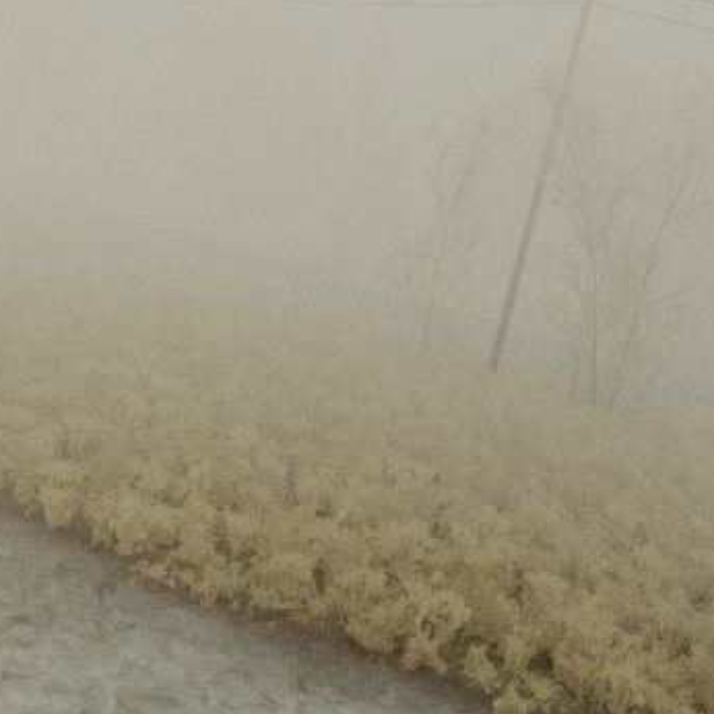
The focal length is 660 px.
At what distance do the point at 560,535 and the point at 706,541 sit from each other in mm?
2843

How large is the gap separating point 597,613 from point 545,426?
25.6 feet

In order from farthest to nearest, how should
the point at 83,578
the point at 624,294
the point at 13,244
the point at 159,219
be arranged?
the point at 159,219
the point at 13,244
the point at 624,294
the point at 83,578

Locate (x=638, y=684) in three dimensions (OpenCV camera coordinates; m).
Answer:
(3.09, 3.50, 7.95)

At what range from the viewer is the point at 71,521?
886cm

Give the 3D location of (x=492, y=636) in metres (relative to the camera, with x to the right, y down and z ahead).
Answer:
(1.64, 3.31, 8.70)

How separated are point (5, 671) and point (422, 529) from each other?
5095 mm

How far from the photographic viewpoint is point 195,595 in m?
7.84

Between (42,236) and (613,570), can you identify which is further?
(42,236)

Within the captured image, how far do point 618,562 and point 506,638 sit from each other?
10.9 ft

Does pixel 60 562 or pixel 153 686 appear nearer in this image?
pixel 153 686

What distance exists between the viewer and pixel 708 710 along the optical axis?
330 inches

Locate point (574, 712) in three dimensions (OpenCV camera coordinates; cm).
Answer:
(235, 375, 784)

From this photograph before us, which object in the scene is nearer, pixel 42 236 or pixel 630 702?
pixel 630 702

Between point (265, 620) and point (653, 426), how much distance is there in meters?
13.9

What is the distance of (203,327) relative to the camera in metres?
18.1

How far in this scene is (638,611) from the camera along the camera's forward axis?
9429 millimetres

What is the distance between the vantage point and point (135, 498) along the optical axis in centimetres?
873

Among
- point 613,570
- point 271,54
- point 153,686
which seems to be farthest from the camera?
point 271,54

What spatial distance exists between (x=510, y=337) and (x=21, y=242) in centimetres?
1941
